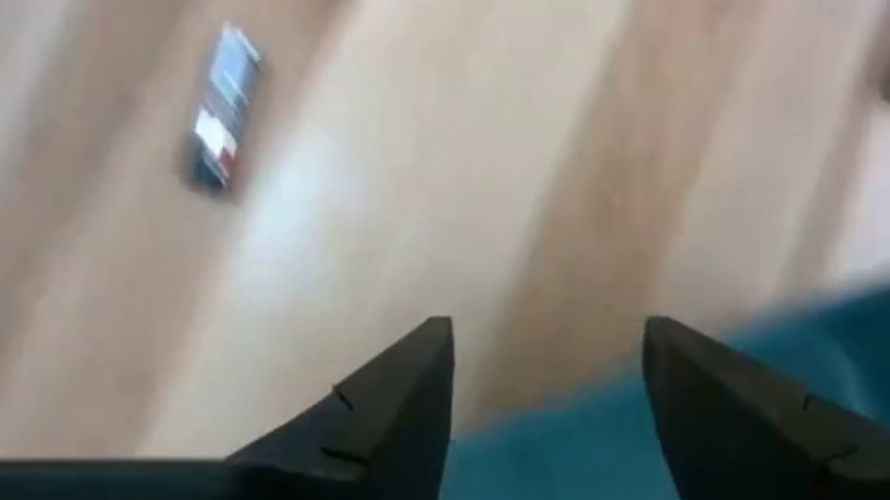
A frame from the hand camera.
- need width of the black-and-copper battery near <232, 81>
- 0.6 inches
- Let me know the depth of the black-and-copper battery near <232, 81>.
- 7.5 inches
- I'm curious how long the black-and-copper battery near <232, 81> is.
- 2.1 inches
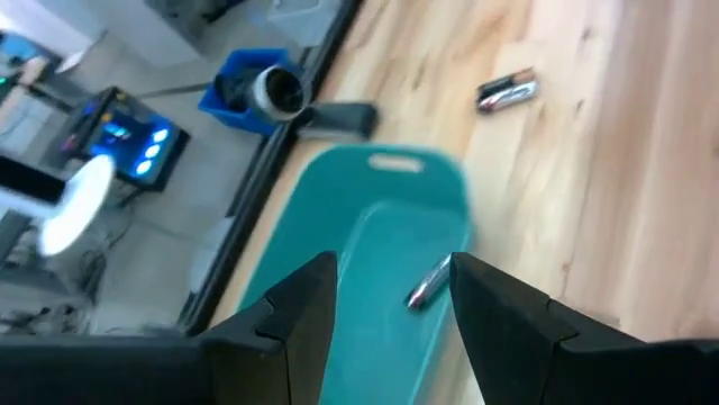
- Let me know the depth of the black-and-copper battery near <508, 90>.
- 12.4 inches
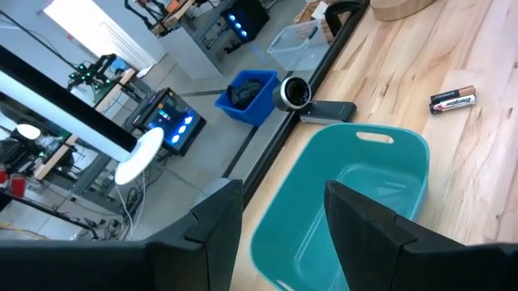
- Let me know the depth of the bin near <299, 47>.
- 85.8 inches
